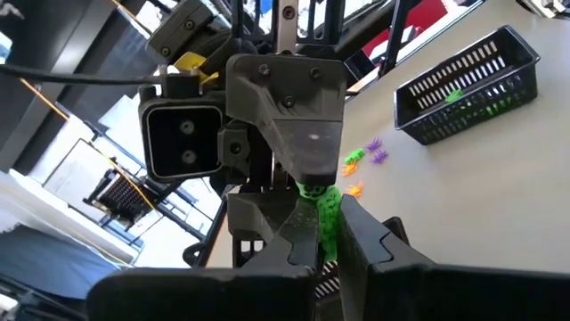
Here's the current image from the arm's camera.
Out of pixel <185, 226> and the green trinket near <325, 212>, which is closer in? Reply in plain English. It looks like the green trinket near <325, 212> is nearer.
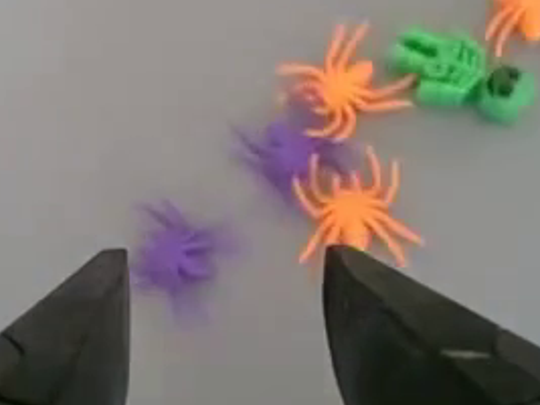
Out of pixel <79, 300> and the green skeleton near <456, 65>, which is closer in? Reply in plain English. It looks like pixel <79, 300> is nearer.
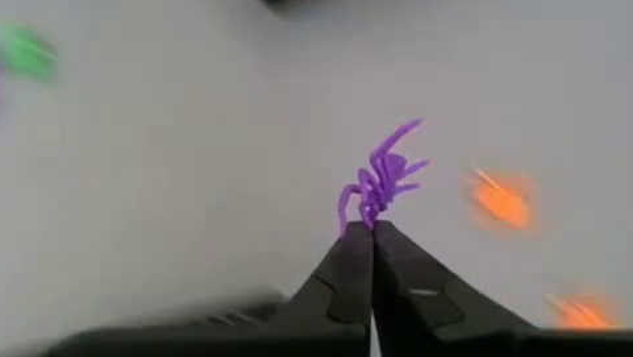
Out of pixel <267, 140> and pixel <83, 345>, which is closer in? Reply in plain English. It looks like pixel <83, 345> is nearer.
